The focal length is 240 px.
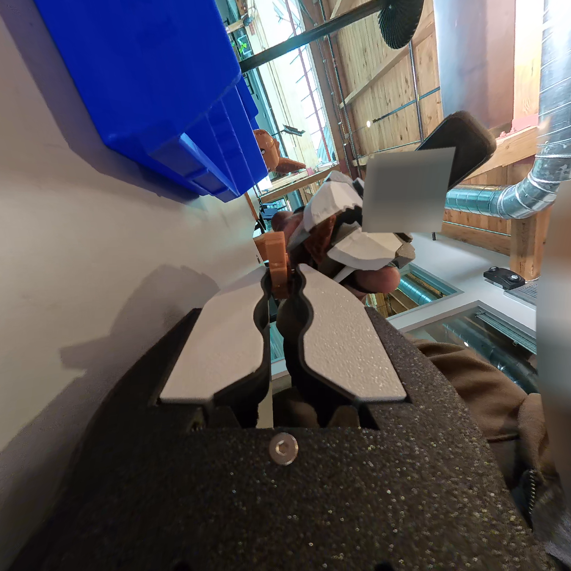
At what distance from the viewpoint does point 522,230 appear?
2025 mm

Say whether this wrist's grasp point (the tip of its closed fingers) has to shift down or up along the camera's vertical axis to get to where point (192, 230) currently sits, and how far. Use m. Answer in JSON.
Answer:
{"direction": "up", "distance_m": 0.050}

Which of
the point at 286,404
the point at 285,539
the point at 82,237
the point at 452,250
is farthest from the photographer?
the point at 452,250

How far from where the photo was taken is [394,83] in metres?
3.791

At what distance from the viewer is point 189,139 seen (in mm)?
177

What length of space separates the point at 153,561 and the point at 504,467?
0.354 meters

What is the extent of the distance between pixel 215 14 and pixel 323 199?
121mm

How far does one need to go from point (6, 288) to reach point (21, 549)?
0.072 metres

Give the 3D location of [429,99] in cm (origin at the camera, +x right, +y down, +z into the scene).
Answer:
(193.4, -249.6, 321.5)

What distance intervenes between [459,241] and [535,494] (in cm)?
388.1

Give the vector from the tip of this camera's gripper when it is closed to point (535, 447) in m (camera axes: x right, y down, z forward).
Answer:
(0.255, 0.174, 0.099)

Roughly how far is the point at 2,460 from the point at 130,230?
0.124m

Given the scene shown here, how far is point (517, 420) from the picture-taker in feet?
0.901

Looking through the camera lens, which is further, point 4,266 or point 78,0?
point 78,0

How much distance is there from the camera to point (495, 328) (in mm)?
2114

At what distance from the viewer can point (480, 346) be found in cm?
217.9

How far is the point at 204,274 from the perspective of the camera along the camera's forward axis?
246 mm

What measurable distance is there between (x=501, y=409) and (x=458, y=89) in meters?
2.341

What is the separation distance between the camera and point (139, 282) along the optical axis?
144 mm

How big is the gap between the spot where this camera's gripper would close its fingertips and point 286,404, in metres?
0.253

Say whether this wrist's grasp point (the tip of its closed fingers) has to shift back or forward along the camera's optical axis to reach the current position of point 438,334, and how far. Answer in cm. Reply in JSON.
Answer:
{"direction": "forward", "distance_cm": 213.5}

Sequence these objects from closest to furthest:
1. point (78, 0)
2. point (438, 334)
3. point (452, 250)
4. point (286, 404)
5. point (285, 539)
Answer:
point (285, 539) < point (78, 0) < point (286, 404) < point (438, 334) < point (452, 250)

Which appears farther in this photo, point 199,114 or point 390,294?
point 390,294

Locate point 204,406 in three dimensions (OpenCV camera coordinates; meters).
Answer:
(-0.021, 0.031, 0.062)

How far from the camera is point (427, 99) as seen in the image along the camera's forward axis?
10.654ft

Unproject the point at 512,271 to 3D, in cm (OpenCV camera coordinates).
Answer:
(207.0, -12.6, 218.4)
